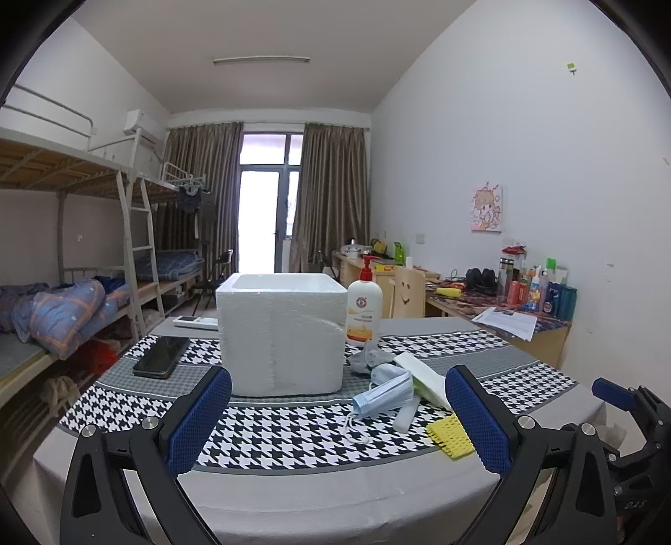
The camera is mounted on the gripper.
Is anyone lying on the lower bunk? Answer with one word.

No

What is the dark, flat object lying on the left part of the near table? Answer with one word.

Phone

which of the point at column 285, row 144 and the table at pixel column 293, row 494 does the camera see from farther away

the point at column 285, row 144

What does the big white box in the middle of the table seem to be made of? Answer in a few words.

White styrofoam

